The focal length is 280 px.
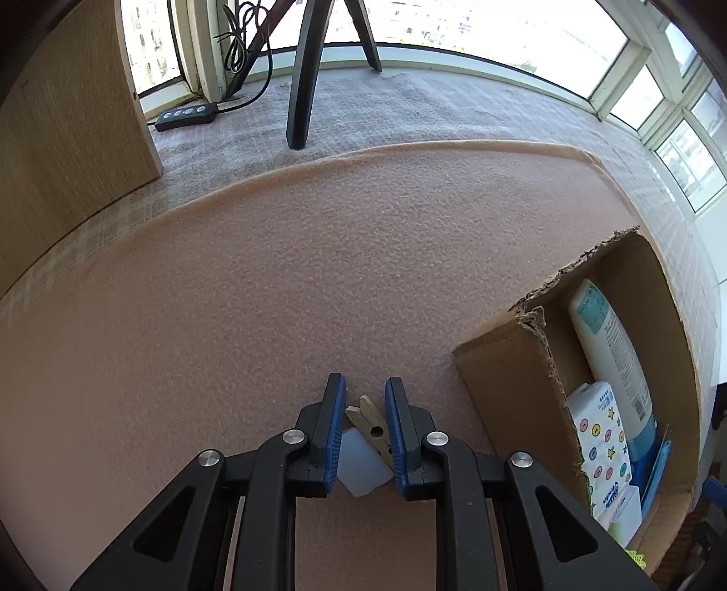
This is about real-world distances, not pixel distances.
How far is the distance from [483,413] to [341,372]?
2.91 inches

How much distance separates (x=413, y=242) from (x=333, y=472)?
12.8 cm

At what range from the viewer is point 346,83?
0.227 meters

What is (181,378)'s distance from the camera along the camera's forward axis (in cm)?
11.6

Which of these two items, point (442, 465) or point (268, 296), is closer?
point (442, 465)

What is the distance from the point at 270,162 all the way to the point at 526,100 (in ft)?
1.423

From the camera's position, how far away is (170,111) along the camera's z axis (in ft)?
0.566

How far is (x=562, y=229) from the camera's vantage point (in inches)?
7.45

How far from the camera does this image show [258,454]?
2.72 inches

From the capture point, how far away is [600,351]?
4.65 inches

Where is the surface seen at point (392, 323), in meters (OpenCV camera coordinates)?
(0.013, 0.007, 0.140)

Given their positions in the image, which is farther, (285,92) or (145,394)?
(285,92)

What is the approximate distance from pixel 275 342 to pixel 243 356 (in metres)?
0.017

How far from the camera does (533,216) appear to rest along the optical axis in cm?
18.6

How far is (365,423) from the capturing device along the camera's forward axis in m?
0.115

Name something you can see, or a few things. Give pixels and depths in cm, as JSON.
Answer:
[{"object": "pink cloth", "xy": [317, 272], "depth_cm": 14.4}, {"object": "cardboard box", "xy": [504, 382], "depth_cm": 9.8}, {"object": "pale translucent tag", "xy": [361, 468], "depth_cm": 11.0}]

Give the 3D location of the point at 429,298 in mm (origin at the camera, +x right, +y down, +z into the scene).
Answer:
(34, -6, 148)

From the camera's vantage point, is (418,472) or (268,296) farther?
(268,296)
